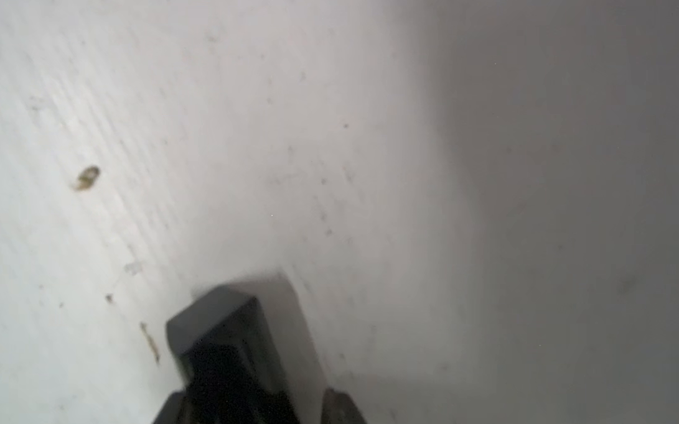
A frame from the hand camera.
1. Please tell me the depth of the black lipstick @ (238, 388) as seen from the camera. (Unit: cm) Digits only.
8
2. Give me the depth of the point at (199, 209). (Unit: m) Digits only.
0.09
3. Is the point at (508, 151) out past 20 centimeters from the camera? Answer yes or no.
no
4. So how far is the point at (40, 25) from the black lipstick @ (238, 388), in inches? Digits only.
3
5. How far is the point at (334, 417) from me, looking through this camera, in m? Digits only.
0.09
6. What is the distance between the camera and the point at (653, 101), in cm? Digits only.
10
